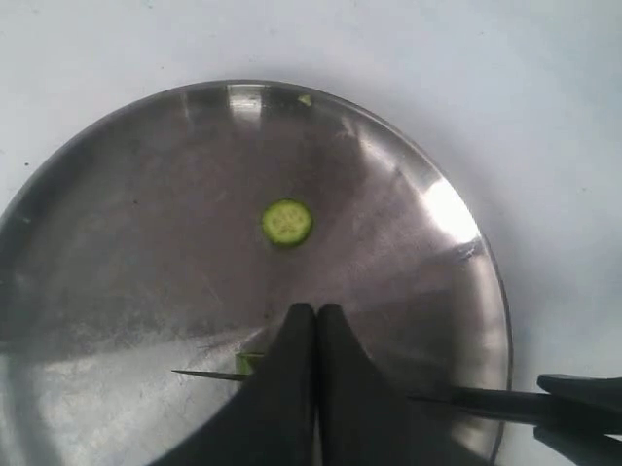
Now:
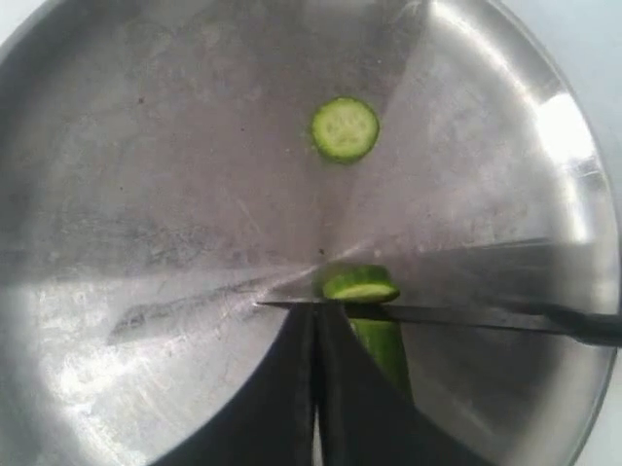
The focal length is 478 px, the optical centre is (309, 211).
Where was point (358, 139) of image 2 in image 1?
[296, 230]
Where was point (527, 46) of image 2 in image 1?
[425, 163]
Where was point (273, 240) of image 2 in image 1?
[228, 306]
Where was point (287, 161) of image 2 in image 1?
[242, 246]
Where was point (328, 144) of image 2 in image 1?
[273, 233]
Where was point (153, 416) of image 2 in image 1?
[125, 446]
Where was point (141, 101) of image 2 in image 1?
[135, 202]
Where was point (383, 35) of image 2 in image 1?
[317, 155]
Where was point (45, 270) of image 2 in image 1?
[53, 326]
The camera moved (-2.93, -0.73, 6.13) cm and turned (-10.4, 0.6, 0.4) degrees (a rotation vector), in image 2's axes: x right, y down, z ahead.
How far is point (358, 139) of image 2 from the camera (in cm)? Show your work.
Match in image 1: (296, 230)
Lens distortion: small
Without the rotation = (296, 230) rotated by (10.4, -0.6, -0.4) degrees = (291, 143)
Shift in x = 291 - 358 = -67 px
Pixels from centre = 291 - 309 = -18 px
Depth = (focal length * move right - pixels from centre * move ahead) / shift = (478 * (-2.93) - (-18) * 6.13) / (-67) = (-1400.54 - (-110.34)) / (-67) = -1290.2 / (-67) = 19.3 cm
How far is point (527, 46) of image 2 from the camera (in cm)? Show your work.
Match in image 1: (425, 163)
Lens distortion: small
Without the rotation = (425, 163) rotated by (10.4, -0.6, -0.4) degrees = (423, 72)
Shift in x = 423 - 527 = -104 px
Pixels from centre = 423 - 309 = 114 px
Depth = (focal length * move right - pixels from centre * move ahead) / shift = (478 * (-2.93) - 114 * 6.13) / (-104) = (-1400.54 - 698.82) / (-104) = -2099.36 / (-104) = 20.2 cm
